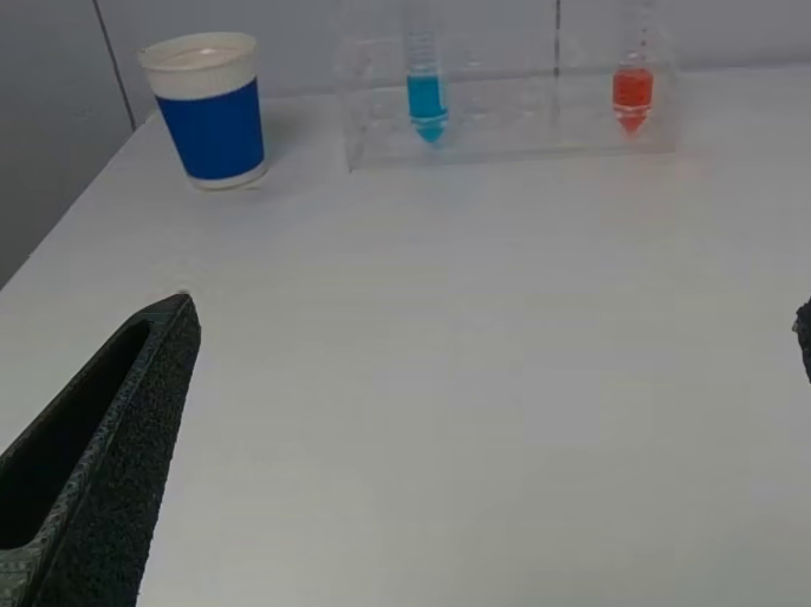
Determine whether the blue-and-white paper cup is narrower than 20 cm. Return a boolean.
True
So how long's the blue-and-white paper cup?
11.5 cm.
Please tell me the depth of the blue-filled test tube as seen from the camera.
68.7 cm.
